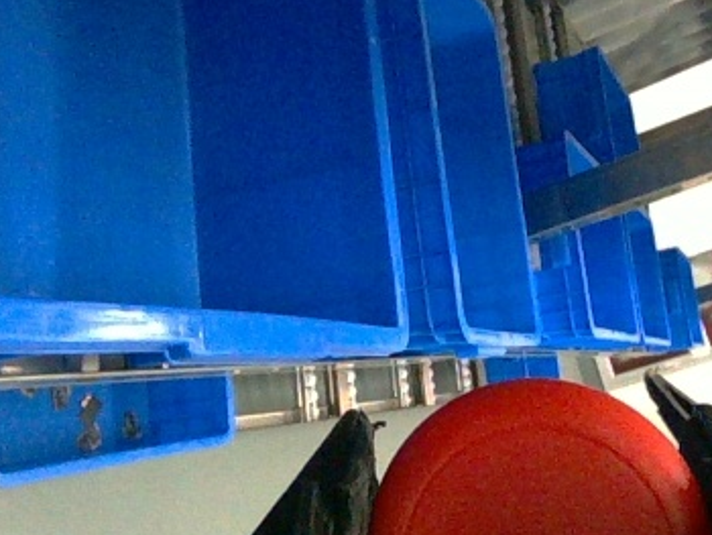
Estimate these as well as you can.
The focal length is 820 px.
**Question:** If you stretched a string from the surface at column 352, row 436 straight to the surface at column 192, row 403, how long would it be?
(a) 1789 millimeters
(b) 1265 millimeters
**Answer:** b

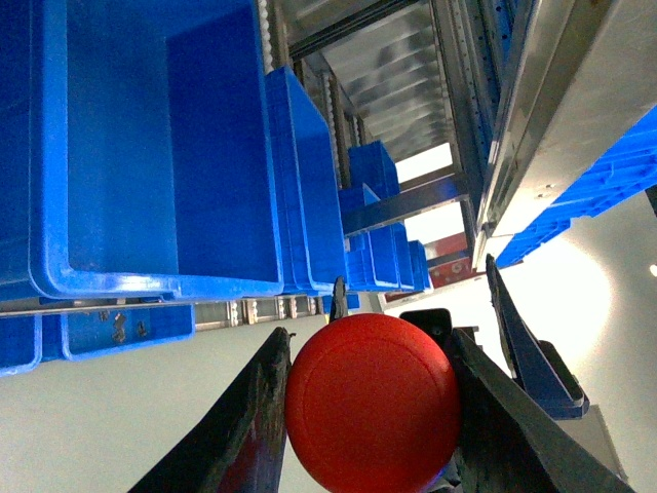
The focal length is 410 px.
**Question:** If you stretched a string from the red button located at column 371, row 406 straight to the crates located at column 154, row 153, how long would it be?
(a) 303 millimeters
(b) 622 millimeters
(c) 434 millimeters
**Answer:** b

